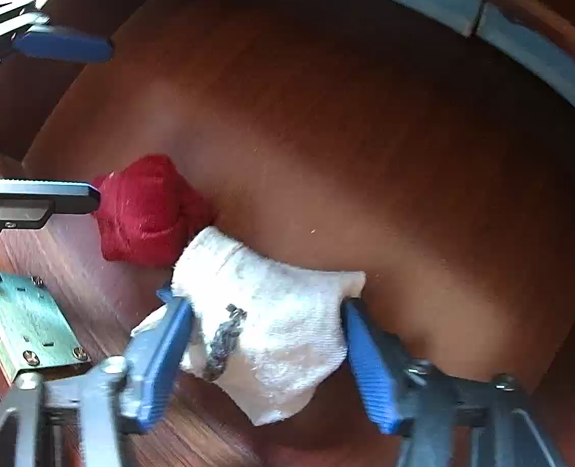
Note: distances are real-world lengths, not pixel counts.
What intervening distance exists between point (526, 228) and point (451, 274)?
0.043 meters

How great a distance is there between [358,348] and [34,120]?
24.0cm

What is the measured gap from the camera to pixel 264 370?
0.307 ft

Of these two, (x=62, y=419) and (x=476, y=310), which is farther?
(x=476, y=310)

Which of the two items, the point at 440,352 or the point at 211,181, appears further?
the point at 211,181

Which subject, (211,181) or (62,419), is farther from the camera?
(211,181)

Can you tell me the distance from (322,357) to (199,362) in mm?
41

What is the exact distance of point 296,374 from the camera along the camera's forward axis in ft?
0.311

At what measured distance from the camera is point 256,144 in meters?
0.133

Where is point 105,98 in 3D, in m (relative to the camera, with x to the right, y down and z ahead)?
(-0.112, -0.084, 0.157)

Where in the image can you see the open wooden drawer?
[363,136]

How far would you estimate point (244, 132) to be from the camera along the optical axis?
0.442 ft

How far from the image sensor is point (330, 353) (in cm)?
9.6

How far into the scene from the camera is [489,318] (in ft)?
0.342

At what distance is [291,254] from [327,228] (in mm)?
17

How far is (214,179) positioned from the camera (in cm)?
13.3

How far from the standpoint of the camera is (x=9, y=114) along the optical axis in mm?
136

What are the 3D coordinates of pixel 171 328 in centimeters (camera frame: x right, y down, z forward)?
(-3.5, 3.0, 8.9)
